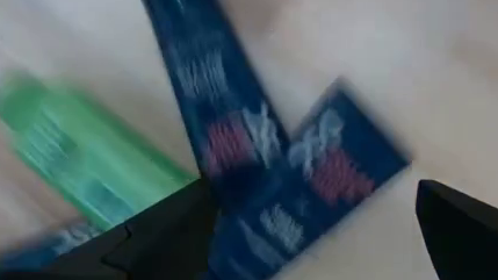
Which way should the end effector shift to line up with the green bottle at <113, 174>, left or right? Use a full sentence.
With respect to the fingers, the green bottle at <113, 174> is located on the left.
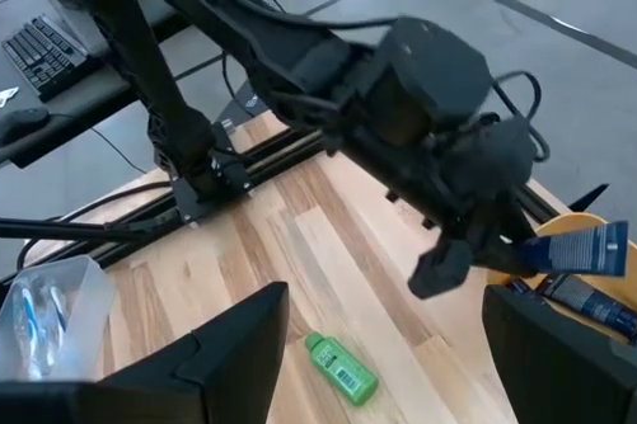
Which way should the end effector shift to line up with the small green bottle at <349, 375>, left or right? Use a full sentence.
With respect to the fingers, the small green bottle at <349, 375> is located on the left.
